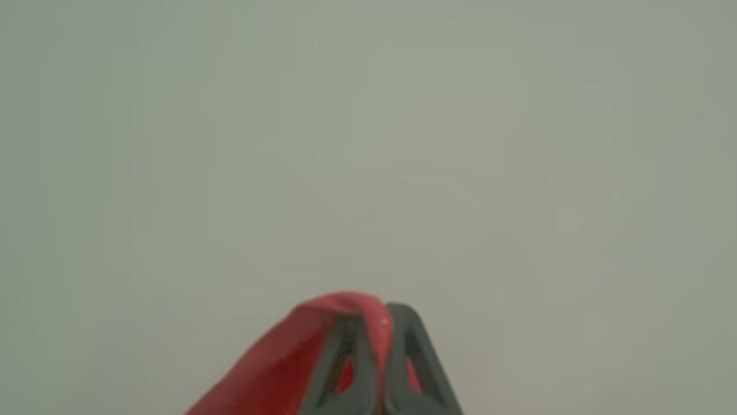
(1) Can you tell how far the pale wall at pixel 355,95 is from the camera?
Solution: 0.271 m
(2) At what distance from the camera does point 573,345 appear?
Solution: 0.345 m
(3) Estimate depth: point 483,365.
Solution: 0.320 m
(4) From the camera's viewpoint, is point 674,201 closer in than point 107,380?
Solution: nope
